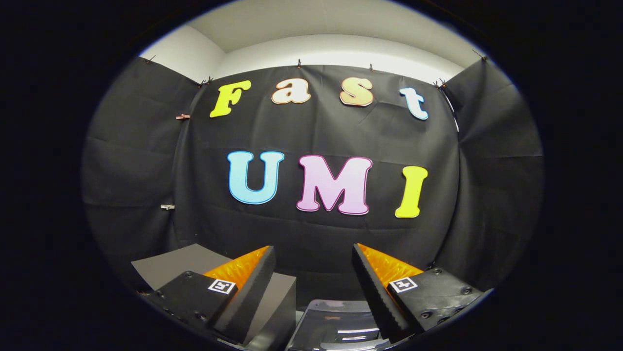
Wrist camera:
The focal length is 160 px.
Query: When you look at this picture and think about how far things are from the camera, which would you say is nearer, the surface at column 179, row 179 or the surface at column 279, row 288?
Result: The surface at column 279, row 288
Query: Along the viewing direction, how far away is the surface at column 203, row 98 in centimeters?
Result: 105.6 centimeters
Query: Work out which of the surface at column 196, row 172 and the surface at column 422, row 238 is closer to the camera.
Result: The surface at column 422, row 238
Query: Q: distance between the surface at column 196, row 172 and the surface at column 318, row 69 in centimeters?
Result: 124.5 centimeters
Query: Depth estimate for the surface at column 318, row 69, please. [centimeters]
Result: 92.2 centimeters
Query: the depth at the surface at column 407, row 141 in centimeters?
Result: 77.2 centimeters
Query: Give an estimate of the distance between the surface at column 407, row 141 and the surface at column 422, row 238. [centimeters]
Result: 66.5 centimeters
